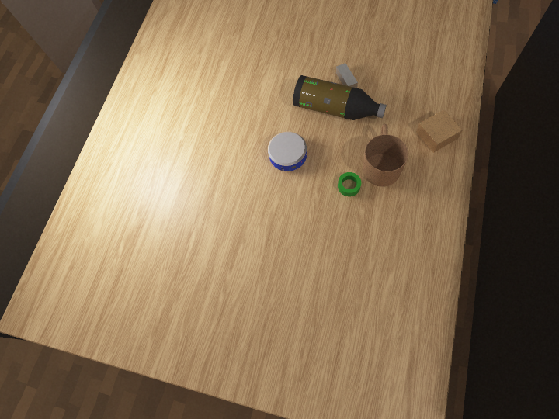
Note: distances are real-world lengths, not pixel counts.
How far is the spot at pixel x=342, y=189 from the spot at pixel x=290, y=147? around 14.6cm
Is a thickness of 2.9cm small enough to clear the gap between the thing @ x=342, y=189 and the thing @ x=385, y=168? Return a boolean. false
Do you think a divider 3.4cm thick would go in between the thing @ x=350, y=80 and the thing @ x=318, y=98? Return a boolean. false
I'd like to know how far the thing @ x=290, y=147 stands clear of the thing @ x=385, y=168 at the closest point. around 12.3cm
